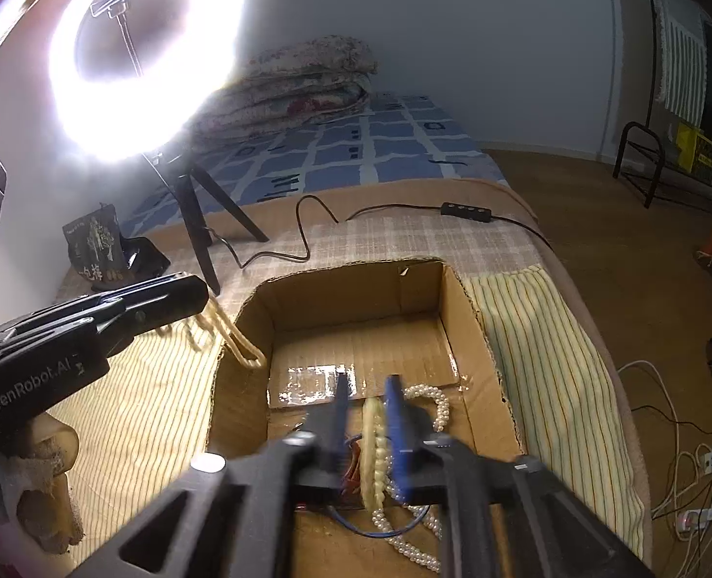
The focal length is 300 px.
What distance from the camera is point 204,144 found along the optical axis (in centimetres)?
94.8

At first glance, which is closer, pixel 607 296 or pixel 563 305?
pixel 563 305

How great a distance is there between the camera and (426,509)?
5.72 inches

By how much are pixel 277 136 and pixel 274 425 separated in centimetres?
94.8

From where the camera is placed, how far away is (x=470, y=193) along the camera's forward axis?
429 mm

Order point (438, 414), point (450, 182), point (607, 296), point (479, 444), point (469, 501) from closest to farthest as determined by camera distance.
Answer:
1. point (469, 501)
2. point (479, 444)
3. point (438, 414)
4. point (450, 182)
5. point (607, 296)

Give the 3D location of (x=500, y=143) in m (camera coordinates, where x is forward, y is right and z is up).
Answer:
(1.376, 0.792, 0.816)

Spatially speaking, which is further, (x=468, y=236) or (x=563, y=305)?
(x=468, y=236)

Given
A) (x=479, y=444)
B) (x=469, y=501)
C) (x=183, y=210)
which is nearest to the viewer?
(x=469, y=501)

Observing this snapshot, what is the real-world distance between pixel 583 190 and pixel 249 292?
1.467 meters

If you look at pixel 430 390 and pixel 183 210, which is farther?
pixel 183 210

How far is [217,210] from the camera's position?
21.44 inches

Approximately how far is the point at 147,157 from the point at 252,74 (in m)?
0.754

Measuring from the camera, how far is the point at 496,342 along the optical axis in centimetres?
23.3

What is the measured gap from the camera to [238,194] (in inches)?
23.26

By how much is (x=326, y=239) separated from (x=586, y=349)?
1.060 ft

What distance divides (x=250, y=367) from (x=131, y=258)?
29.1 cm

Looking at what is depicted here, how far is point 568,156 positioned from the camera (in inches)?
52.57

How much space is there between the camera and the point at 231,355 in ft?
0.673

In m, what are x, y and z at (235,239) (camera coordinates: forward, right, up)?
(0.431, -0.184, 0.078)

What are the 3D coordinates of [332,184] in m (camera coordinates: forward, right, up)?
(0.532, -0.044, 0.194)

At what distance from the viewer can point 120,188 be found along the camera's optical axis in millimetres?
674

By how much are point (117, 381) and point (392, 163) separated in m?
0.600
